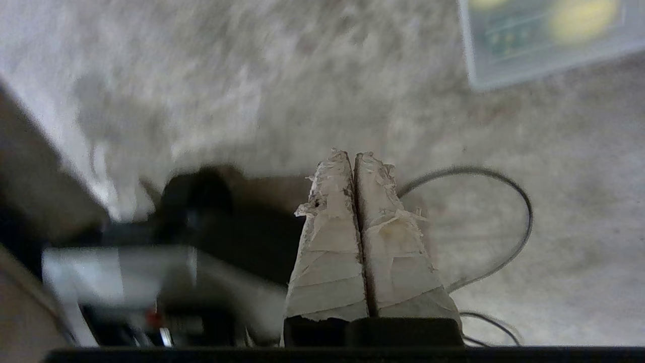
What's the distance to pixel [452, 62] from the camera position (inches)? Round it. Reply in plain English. It's 18 inches away.
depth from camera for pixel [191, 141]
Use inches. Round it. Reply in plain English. Roughly 24 inches.
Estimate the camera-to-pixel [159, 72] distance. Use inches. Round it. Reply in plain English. It's 21 inches away.
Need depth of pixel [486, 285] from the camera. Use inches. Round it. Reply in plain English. About 26 inches from the camera.
